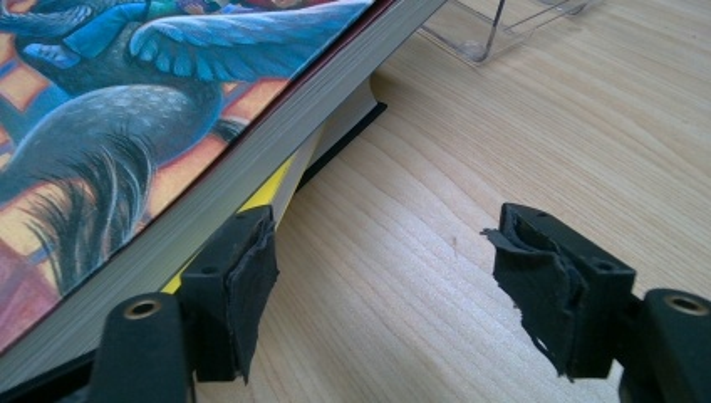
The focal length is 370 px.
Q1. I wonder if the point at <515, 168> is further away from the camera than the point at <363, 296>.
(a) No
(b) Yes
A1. b

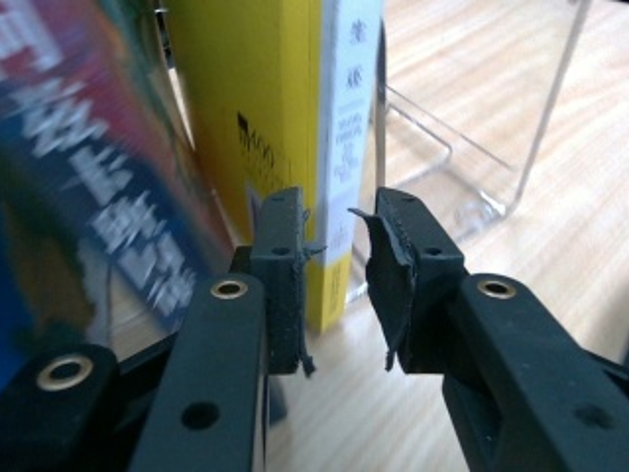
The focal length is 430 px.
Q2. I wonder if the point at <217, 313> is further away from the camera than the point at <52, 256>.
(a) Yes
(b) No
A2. b

